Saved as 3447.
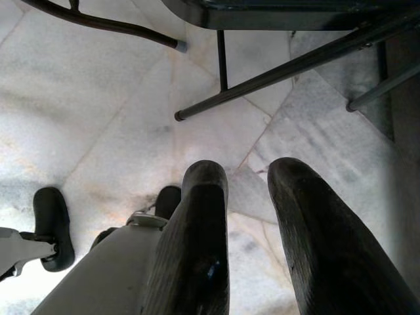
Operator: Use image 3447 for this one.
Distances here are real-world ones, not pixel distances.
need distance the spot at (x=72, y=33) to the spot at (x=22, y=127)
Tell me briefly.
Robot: Just about 25.6 centimeters.
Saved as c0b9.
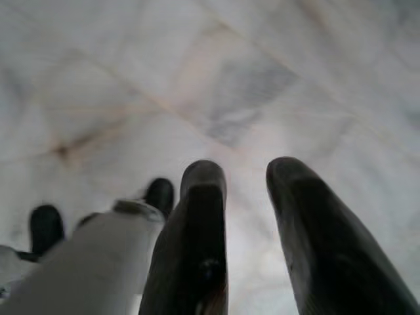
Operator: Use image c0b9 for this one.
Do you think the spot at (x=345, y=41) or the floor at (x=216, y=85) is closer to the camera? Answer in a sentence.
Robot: The floor at (x=216, y=85) is nearer.
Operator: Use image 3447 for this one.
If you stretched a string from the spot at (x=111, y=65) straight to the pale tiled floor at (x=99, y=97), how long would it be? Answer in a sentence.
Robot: It comes to 8.6 centimeters.
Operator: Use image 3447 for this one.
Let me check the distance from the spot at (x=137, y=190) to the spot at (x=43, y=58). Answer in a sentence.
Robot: The distance is about 39.3 centimeters.
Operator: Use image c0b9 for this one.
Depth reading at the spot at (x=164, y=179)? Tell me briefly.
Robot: Roughly 63.5 centimeters from the viewpoint.
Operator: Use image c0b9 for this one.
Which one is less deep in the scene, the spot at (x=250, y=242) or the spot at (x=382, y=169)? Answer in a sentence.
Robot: That's the spot at (x=250, y=242).
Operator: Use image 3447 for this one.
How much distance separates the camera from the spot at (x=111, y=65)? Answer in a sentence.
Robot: It's roughly 65.2 centimeters from the lens.
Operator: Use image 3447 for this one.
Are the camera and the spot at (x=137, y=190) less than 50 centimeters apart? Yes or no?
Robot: no
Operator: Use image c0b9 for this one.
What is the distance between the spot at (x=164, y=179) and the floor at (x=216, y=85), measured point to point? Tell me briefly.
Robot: ~25.8 centimeters
